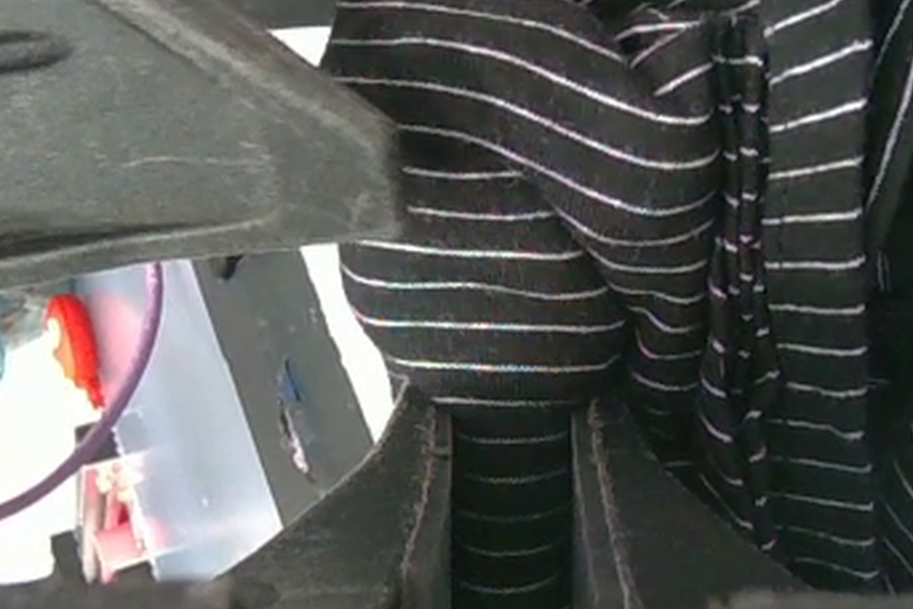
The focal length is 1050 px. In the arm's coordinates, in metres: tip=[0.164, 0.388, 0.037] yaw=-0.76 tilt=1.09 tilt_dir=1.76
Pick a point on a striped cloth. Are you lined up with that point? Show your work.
Striped cloth: at (727, 124)
Going straight down, the gripper lands at: (665, 358)
Offset right in the image ≈ 0.031 m
Offset up in the image ≈ 0.043 m
Image right, in the arm's axes = (cos(yaw), sin(yaw)) = (cos(-0.76), sin(-0.76)) = (0.725, -0.689)
Image up, in the arm's axes = (-sin(yaw), cos(yaw)) = (0.689, 0.725)
Move = offset right × image right + offset up × image up = 0.031 × (0.725, -0.689) + 0.043 × (0.689, 0.725) = (0.052, 0.010) m
Target = tip + move = (0.164, 0.388) + (0.052, 0.010) = (0.216, 0.398) m
Distance to move = √(0.052² + 0.010²) = 0.053 m
Lined up (within 0.02 m)? 0.053 ≥ 0.02, so no
